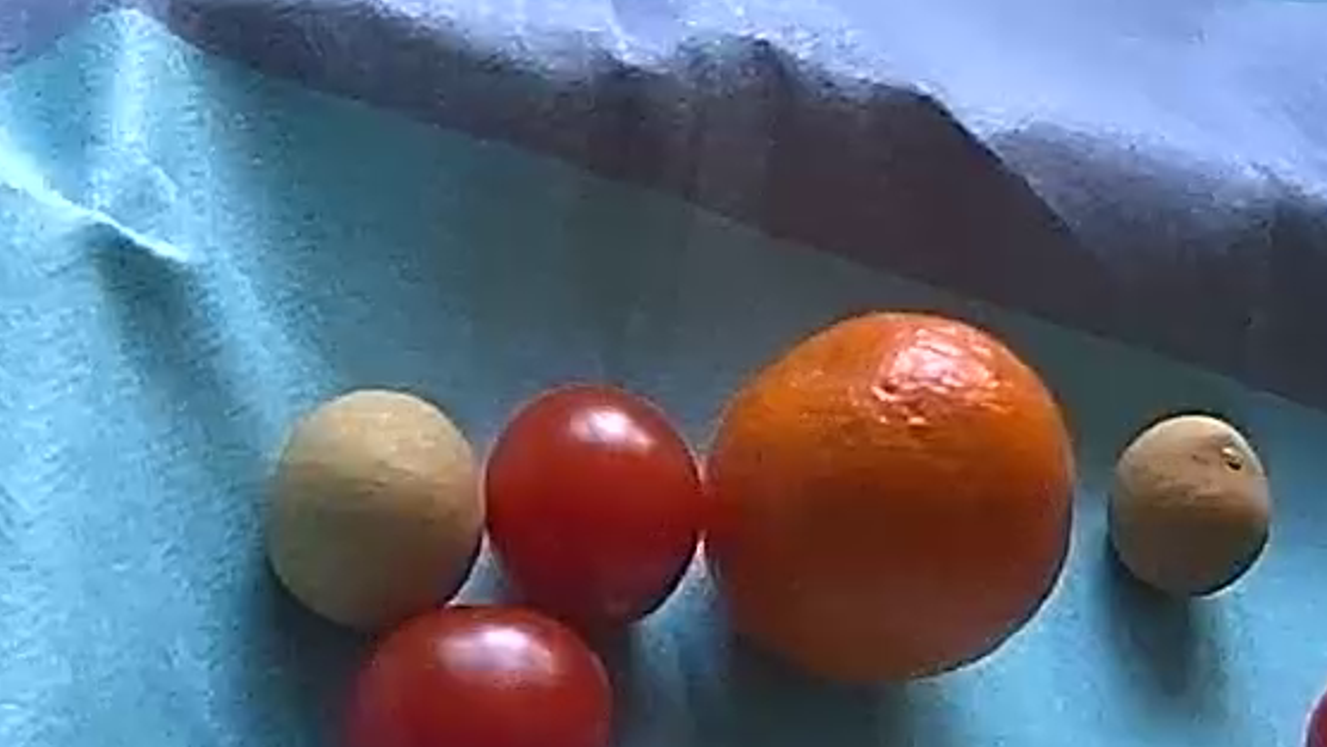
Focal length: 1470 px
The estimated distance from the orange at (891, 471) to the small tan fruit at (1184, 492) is 69 millimetres.
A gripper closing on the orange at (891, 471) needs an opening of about 43 millimetres.
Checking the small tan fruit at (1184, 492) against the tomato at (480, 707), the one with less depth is the tomato.
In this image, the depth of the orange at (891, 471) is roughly 160 millimetres.
